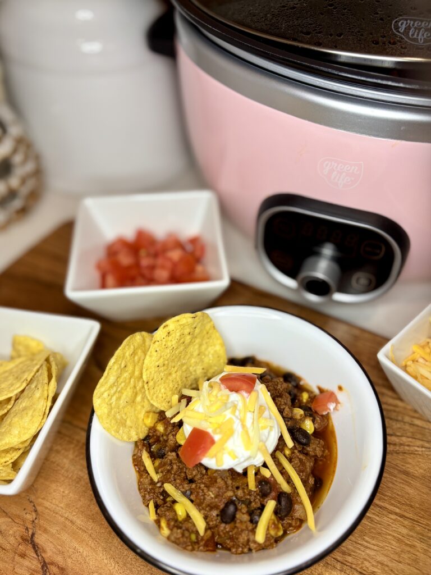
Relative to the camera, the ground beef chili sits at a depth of 42.0 cm.
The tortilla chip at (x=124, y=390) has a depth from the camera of 43.3 cm.
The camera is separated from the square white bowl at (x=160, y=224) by 58.4 cm.
